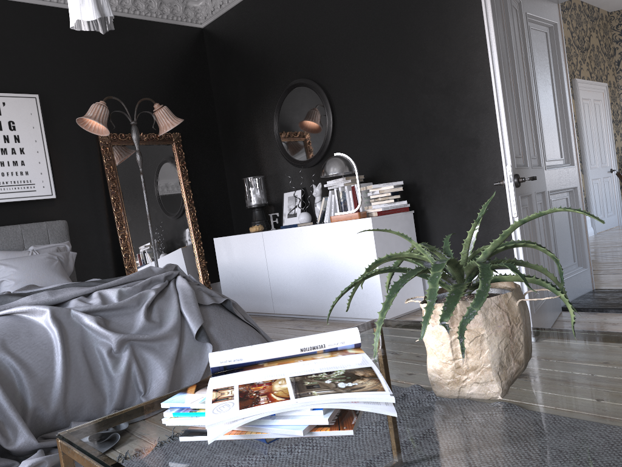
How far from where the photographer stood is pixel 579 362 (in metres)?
1.15

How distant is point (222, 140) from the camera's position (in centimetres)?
687

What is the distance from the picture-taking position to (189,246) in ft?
20.8

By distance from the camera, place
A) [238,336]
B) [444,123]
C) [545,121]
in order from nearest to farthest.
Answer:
1. [238,336]
2. [545,121]
3. [444,123]

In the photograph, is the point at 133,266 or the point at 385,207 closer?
the point at 385,207

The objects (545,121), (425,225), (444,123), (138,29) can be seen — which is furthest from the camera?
(138,29)

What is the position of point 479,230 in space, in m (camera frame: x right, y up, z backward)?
(1.37, 0.11, -4.37)

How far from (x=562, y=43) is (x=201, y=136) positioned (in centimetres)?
415

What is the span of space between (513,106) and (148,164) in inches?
166

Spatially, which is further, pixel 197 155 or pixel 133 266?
pixel 197 155

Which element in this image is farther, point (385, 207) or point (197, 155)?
point (197, 155)

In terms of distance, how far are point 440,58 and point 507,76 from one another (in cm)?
126

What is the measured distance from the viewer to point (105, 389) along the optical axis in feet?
9.59

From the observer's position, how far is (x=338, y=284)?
4.72m

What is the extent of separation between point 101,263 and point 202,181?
5.28ft

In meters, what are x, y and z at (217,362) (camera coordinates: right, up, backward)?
(-0.19, -0.24, -1.11)

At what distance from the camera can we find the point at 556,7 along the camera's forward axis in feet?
14.2

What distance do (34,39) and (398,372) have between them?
5712 mm

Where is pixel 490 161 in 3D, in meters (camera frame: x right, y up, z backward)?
(1.41, 0.65, -4.22)

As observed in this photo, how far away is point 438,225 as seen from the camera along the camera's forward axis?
4653 mm

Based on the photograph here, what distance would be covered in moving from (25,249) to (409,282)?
3630 mm

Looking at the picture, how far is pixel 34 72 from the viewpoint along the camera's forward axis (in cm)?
546

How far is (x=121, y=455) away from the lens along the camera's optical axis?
1.01 m
